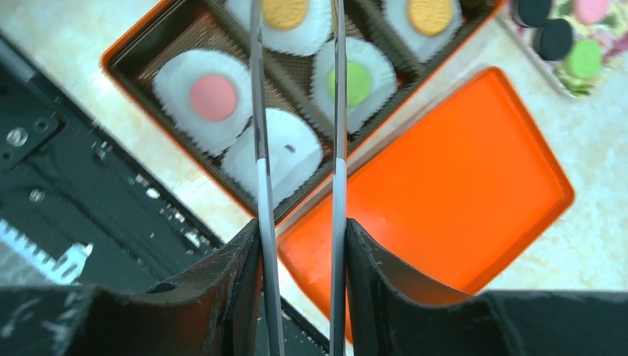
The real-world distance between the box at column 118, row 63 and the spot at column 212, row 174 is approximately 119mm.
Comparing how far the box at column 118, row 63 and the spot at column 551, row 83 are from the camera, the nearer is the box at column 118, row 63.
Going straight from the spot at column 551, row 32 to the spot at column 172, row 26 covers 405mm.
